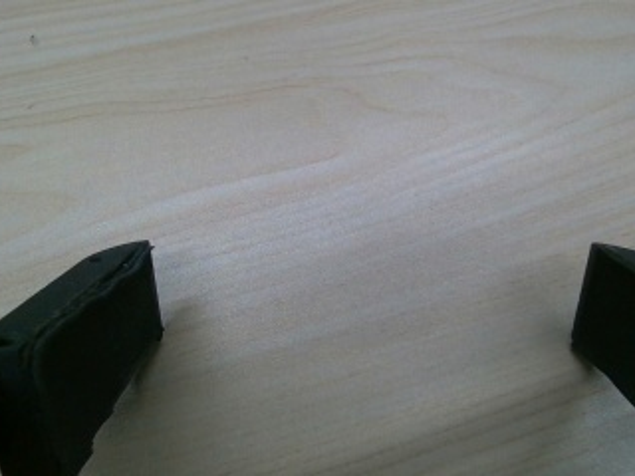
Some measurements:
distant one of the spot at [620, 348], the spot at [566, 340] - The spot at [566, 340].
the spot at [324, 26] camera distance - 144 millimeters.
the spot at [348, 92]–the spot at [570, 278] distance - 80 millimeters.
